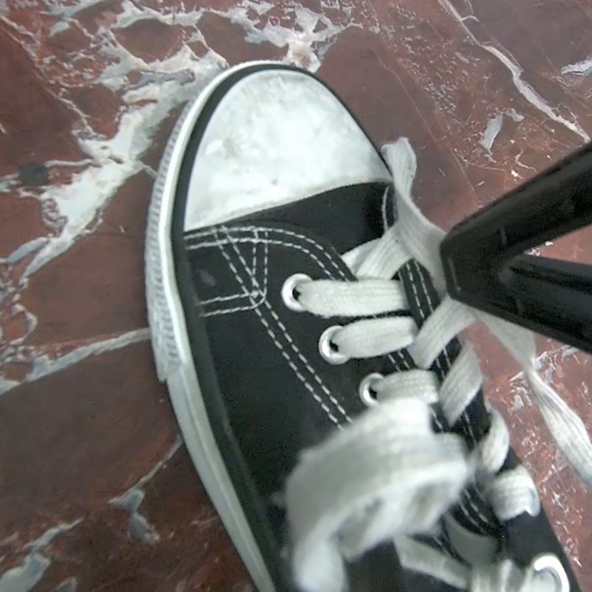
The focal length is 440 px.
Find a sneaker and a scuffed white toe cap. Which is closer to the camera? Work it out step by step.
Sneaker: pixel (371, 488), depth ≈ 8.4 cm
Scuffed white toe cap: pixel (285, 146), depth ≈ 13.5 cm
Comparison: 8.4 < 13.5
Closer: sneaker
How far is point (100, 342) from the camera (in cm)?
13.2
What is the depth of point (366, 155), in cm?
14.6
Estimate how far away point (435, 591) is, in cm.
10.7
